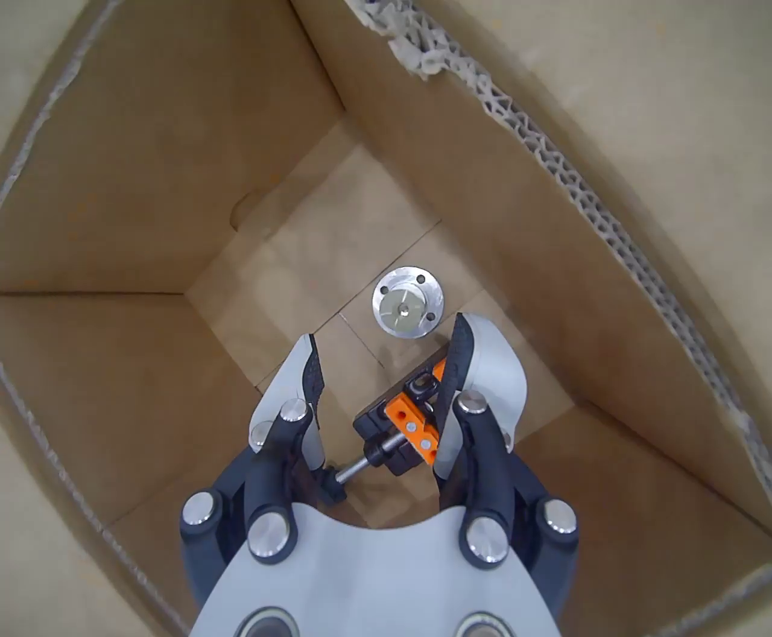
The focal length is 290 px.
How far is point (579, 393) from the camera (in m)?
0.220
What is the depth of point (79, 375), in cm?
17.0
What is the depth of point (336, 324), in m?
0.255
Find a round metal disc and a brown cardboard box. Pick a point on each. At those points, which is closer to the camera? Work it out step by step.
Round metal disc: pixel (408, 301), depth ≈ 22.6 cm
Brown cardboard box: pixel (277, 120), depth ≈ 19.2 cm
Compare the depths: 19.2 < 22.6
Closer to the camera: brown cardboard box
